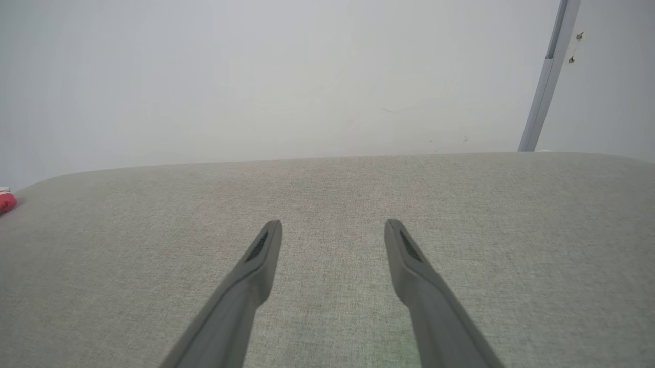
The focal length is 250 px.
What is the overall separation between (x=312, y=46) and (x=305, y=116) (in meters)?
0.124

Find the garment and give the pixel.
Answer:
[5,202]

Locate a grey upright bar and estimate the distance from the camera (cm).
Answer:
(547,77), 45.4 cm

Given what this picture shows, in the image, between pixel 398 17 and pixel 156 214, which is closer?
pixel 156 214

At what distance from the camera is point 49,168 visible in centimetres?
64.6

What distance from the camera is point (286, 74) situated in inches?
18.29

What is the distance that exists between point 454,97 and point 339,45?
22.4cm

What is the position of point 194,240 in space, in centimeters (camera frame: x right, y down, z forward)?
(-12.3, 5.4, 23.4)

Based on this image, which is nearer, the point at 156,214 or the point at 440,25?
the point at 156,214

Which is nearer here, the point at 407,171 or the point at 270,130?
the point at 407,171

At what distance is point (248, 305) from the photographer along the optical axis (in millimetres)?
77

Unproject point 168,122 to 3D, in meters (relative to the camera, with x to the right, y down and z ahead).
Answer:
(-0.343, -0.131, 0.544)

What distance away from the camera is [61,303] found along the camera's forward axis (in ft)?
0.652

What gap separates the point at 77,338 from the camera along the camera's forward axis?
17.1 cm

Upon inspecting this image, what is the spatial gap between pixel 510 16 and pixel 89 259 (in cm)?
63.7

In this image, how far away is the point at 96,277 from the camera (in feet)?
0.711

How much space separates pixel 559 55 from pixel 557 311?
0.506 meters

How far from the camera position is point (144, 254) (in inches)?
9.08

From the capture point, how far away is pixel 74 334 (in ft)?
0.569
